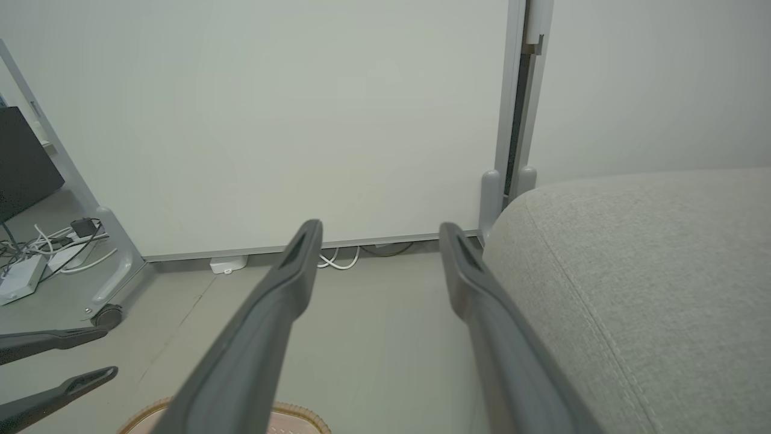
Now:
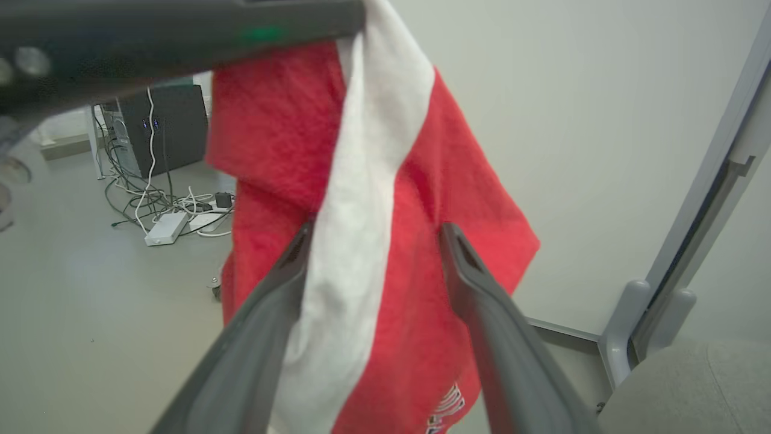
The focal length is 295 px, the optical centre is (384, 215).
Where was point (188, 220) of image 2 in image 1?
[46, 263]
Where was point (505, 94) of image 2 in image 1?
[320, 23]
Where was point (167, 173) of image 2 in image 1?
[6, 222]
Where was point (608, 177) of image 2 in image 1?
[436, 84]
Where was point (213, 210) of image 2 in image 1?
[74, 242]
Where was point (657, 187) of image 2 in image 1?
[477, 82]
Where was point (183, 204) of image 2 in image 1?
[35, 246]
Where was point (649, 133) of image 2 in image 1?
[455, 33]
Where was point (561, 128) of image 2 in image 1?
[382, 45]
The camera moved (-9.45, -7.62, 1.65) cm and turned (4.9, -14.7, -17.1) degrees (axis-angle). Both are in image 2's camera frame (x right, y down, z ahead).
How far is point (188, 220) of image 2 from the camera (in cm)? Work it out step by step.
Same point in image 1: (46, 263)
Lens distortion: too large to triangulate
Depth by eye ≈ 119.4 cm
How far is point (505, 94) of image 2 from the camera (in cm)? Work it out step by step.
Same point in image 1: (320, 23)
Lens distortion: small
Without the rotation = (320, 23) rotated by (-4.9, 14.7, 17.1) degrees = (449, 58)
Disparity in x = 449 − 505 = -56 px
Pixels from centre = 449 − 384 = 65 px
Depth = (focal length × move right − pixels from centre × move ahead) ÷ disparity = (295 × (-9.45) − 65 × 1.65) ÷ (-56) = (-2787.75 − 107.25) ÷ (-56) = -2895 ÷ (-56) = 51.7 cm
